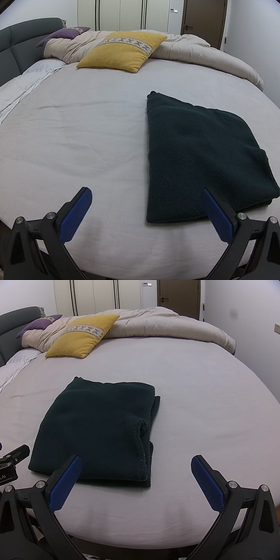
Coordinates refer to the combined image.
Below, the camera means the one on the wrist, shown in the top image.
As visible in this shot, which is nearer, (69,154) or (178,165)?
(178,165)

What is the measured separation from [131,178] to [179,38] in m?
1.236

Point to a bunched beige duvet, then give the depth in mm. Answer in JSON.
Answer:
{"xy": [198, 47], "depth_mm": 679}

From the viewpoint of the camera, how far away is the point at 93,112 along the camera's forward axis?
325 millimetres

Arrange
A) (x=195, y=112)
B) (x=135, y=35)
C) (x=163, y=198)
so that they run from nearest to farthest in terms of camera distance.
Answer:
(x=163, y=198), (x=195, y=112), (x=135, y=35)

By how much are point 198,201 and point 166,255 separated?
0.276 ft

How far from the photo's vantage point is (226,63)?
651 mm

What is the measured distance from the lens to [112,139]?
0.841 feet

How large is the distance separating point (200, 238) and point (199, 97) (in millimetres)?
398

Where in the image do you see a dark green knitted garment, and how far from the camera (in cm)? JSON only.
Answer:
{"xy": [201, 155], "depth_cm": 18.6}

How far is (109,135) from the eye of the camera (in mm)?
264

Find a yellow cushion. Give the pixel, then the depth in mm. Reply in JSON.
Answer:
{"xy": [121, 50], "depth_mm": 568}

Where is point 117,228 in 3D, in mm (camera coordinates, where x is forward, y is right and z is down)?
(143, -31, 115)

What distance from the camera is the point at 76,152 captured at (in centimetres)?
23.1

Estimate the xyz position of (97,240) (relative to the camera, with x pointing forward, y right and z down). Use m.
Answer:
(0.129, -0.057, 0.128)

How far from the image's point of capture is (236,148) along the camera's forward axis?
194 mm

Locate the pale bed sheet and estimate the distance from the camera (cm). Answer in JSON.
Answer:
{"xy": [69, 140], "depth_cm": 25.5}

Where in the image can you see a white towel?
(9,100)

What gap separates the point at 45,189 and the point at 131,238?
16.5 cm

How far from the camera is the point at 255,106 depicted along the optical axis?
39.7 centimetres

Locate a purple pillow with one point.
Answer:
(65, 34)

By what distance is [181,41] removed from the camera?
837 millimetres

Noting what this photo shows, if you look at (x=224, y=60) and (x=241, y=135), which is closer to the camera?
(x=241, y=135)
